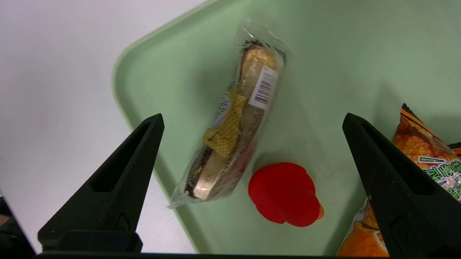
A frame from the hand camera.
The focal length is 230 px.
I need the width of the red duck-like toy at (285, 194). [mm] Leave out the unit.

44

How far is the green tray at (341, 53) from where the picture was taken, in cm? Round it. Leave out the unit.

18

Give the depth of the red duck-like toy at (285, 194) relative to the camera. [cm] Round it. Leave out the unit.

16

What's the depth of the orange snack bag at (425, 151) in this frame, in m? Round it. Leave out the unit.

0.13

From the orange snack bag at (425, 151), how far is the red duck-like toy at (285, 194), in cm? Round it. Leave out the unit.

9

